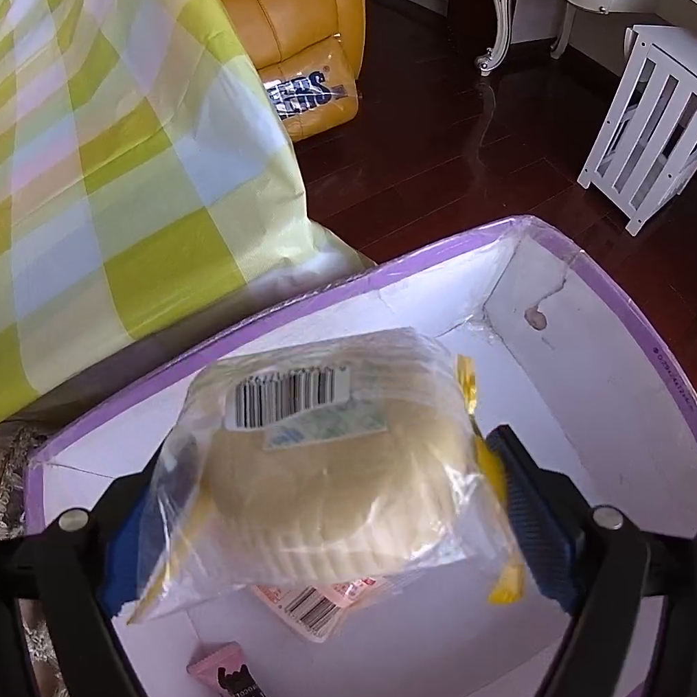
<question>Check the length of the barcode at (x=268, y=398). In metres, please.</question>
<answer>~0.027 m</answer>
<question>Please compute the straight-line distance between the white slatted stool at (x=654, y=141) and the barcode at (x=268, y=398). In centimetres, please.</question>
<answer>~102.4 cm</answer>
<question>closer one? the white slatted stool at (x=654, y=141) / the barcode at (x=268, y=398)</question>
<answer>the barcode</answer>
